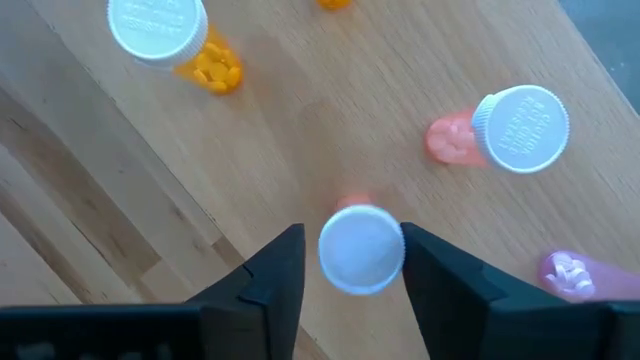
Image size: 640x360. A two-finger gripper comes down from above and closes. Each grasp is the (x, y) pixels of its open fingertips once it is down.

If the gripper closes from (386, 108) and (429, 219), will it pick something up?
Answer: No

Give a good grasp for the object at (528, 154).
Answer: [[469, 74], [484, 198]]

